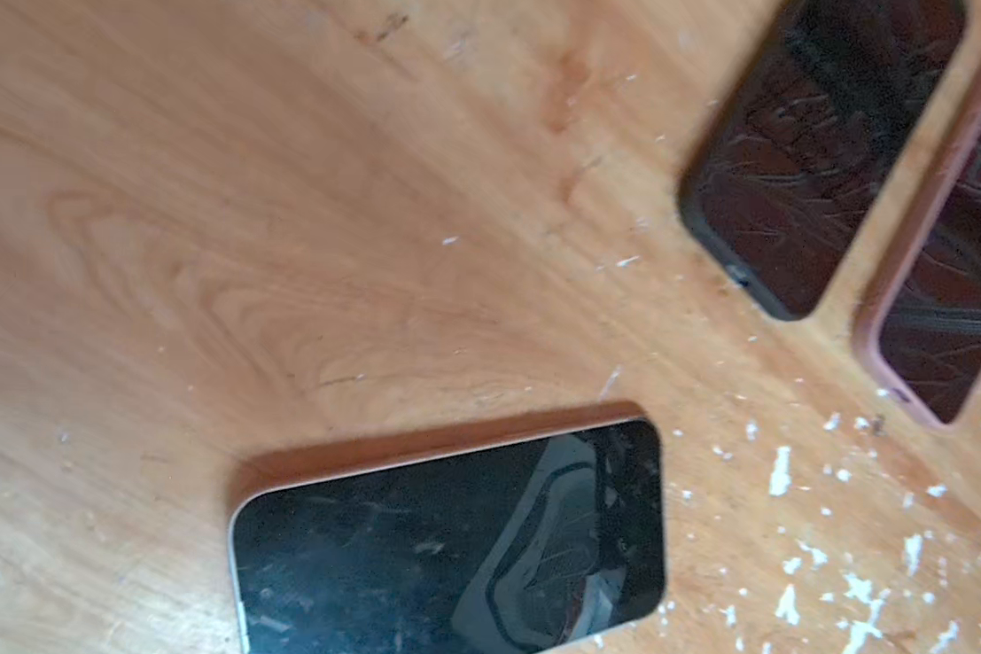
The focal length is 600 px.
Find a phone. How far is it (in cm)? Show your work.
Position in the image: (419, 572)
Endpoints: (240, 621), (663, 534)
Span in pixels = sqrt((663 - 240)**2 + (621 - 534)**2) = 432 px
Actual span ~ 14.6 cm
Distance from the camera = focal length * actual span / span in pixels = 600 * 14.6 / 432 = 20.3 cm
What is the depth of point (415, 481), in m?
0.183
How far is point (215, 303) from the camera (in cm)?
16.6
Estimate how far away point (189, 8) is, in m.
0.157
